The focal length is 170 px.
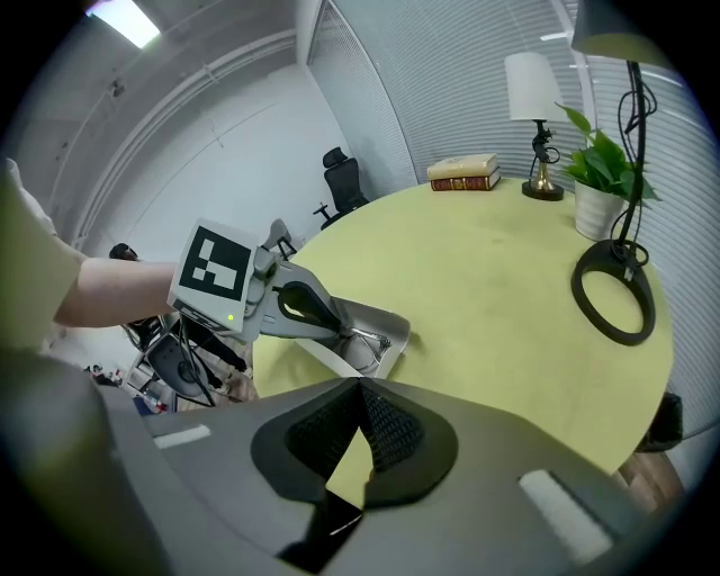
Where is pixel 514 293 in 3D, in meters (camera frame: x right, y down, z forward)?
(0.202, 0.004, 0.178)

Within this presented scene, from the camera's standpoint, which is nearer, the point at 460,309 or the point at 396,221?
the point at 460,309

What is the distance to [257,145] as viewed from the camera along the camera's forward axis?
1.470 meters

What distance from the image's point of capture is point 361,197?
1806 mm

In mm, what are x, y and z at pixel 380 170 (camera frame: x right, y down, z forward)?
(200, -1213, 1508)

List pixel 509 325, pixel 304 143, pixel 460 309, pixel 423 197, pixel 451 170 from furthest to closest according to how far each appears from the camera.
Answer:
pixel 304 143
pixel 423 197
pixel 451 170
pixel 460 309
pixel 509 325

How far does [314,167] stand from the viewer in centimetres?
180.7

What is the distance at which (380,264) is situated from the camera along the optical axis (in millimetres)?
346

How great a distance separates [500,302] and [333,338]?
0.726ft

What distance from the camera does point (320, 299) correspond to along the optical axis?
0.716 feet

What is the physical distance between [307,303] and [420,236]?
28.7 cm

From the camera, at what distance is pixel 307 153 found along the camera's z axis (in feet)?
5.555

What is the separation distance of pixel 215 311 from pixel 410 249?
1.106 feet

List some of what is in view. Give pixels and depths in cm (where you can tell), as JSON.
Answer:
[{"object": "case", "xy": [383, 341], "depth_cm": 20.3}, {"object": "small white-shaded lamp", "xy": [531, 96]}]

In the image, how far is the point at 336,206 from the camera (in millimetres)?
2027

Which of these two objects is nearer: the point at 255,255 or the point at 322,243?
the point at 255,255

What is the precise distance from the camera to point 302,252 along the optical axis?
2.050 ft

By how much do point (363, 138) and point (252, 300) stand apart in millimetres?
1947
